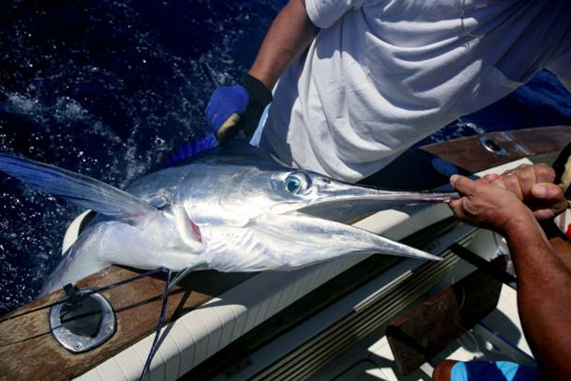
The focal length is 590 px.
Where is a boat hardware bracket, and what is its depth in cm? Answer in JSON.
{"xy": [82, 320], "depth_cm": 94.3}
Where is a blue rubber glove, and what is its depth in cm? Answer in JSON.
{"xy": [226, 105], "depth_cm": 121.7}
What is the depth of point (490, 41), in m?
1.014
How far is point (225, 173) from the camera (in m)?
1.105
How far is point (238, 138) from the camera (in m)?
1.247
